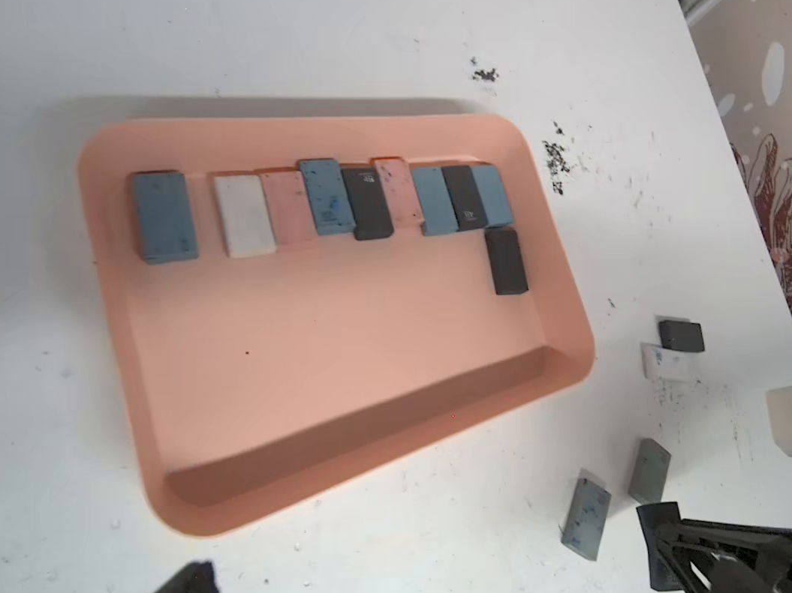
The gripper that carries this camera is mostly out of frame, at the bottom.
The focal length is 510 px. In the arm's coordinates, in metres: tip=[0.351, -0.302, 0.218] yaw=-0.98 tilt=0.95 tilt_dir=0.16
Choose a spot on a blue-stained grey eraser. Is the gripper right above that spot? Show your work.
Blue-stained grey eraser: pixel (158, 190)
Where the gripper would land: (262, 534)
Offset right in the picture: about -0.076 m
Offset up in the picture: about 0.158 m
Picture right, in the arm's axes = (cos(yaw), sin(yaw)) = (cos(-0.98), sin(-0.98)) = (0.557, -0.830)
Picture up, in the arm's axes = (-sin(yaw), cos(yaw)) = (0.830, 0.557)
Move = offset right * picture right + offset up * picture up = -0.076 * (0.557, -0.830) + 0.158 * (0.830, 0.557) = (0.089, 0.151) m
Target = tip + move = (0.351, -0.302) + (0.089, 0.151) = (0.440, -0.151) m
Distance to move = sqrt(0.089^2 + 0.151^2) = 0.175 m
Lined up (within 0.02 m)? 0.175 >= 0.02, so no
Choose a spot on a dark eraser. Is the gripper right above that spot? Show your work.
Dark eraser: pixel (504, 250)
Where the gripper would land: (262, 534)
Offset right in the picture: about 0.142 m
Offset up in the picture: about 0.177 m
Picture right, in the arm's axes = (cos(yaw), sin(yaw)) = (cos(-0.98), sin(-0.98)) = (0.557, -0.830)
Picture up, in the arm's axes = (-sin(yaw), cos(yaw)) = (0.830, 0.557)
Move = offset right * picture right + offset up * picture up = 0.142 * (0.557, -0.830) + 0.177 * (0.830, 0.557) = (0.226, -0.019) m
Target = tip + move = (0.351, -0.302) + (0.226, -0.019) = (0.577, -0.321) m
Distance to move = sqrt(0.226^2 + (-0.019)^2) = 0.227 m
Lined up (within 0.02 m)? 0.227 >= 0.02, so no
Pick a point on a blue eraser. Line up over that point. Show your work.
Blue eraser: pixel (334, 219)
Where the gripper would land: (262, 534)
Offset right in the picture: about 0.016 m
Offset up in the picture: about 0.166 m
Picture right, in the arm's axes = (cos(yaw), sin(yaw)) = (cos(-0.98), sin(-0.98)) = (0.557, -0.830)
Picture up, in the arm's axes = (-sin(yaw), cos(yaw)) = (0.830, 0.557)
Move = offset right * picture right + offset up * picture up = 0.016 * (0.557, -0.830) + 0.166 * (0.830, 0.557) = (0.147, 0.079) m
Target = tip + move = (0.351, -0.302) + (0.147, 0.079) = (0.498, -0.223) m
Distance to move = sqrt(0.147^2 + 0.079^2) = 0.167 m
Lined up before moving (within 0.02 m)? 0.167 >= 0.02, so no
